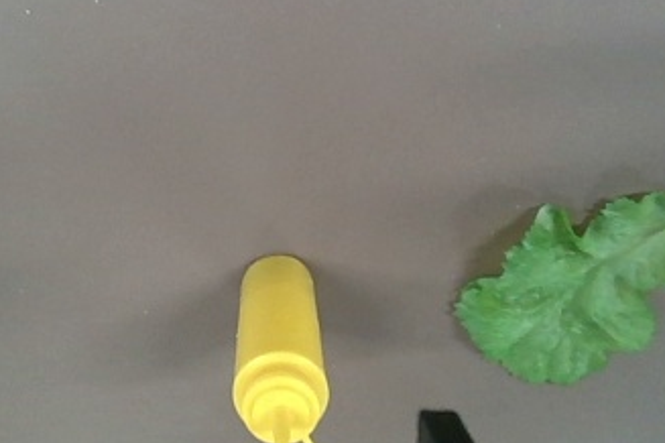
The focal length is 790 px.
Operator: Scanning upward from the bottom edge of the image, which of the leaf or the yellow bottle near (x=283, y=391) do you hit first?
Robot: the yellow bottle
Operator: Hauling the yellow bottle near (x=283, y=391) over to the leaf, which side of the yellow bottle near (x=283, y=391) is the trailing side, right or left?
Robot: left
Operator: If the camera had to dodge the leaf, which way should it dodge, right or left?
Robot: left
Operator: If a waterline drawn on the image rose steadily from its bottom edge, which of the yellow bottle near (x=283, y=391) or the leaf would it reach first?
Robot: the yellow bottle
